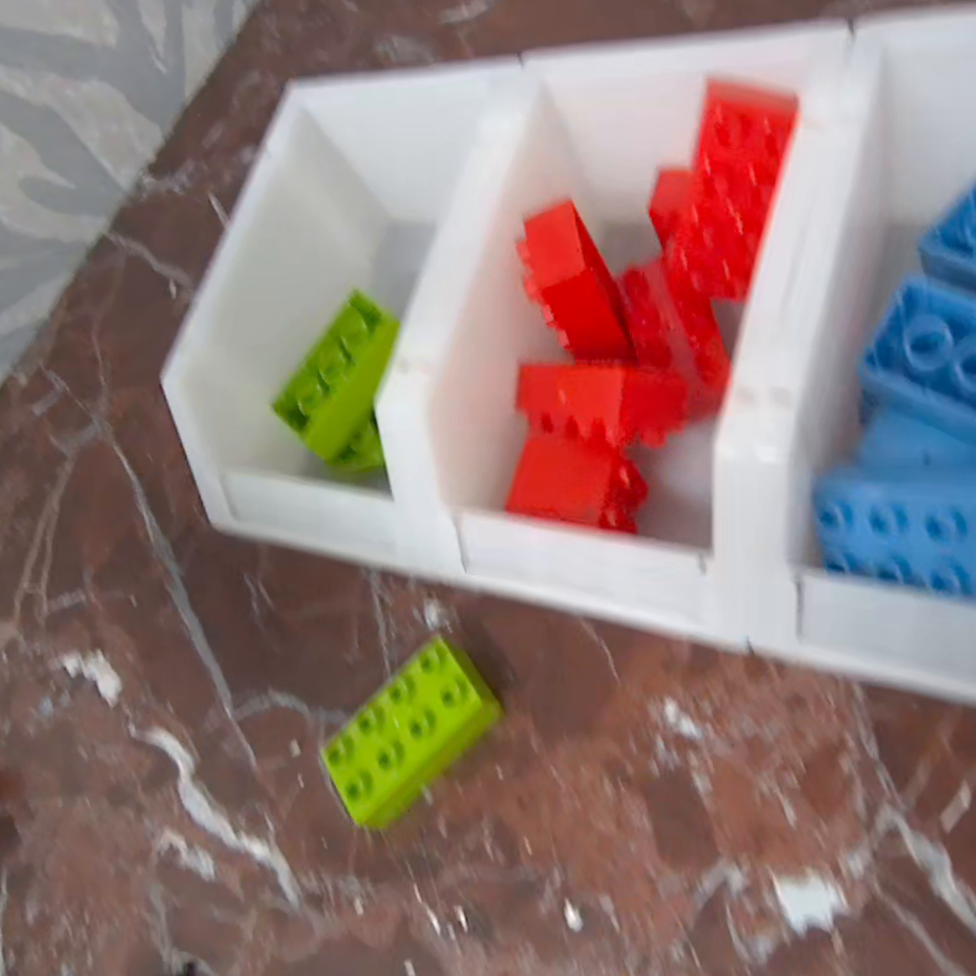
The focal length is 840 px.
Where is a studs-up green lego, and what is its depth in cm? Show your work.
Location: (434, 707)
Edges: (341, 800), (474, 669)
Apparent size = √((474 - 341)² + (800 - 669)²) = 187 px
True size ≈ 6.6 cm
Depth = focal length · true size / apparent size = 840 · 6.6 / 187 = 29.6 cm
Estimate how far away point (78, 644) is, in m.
0.422
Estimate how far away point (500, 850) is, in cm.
30.2
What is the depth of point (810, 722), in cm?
27.6
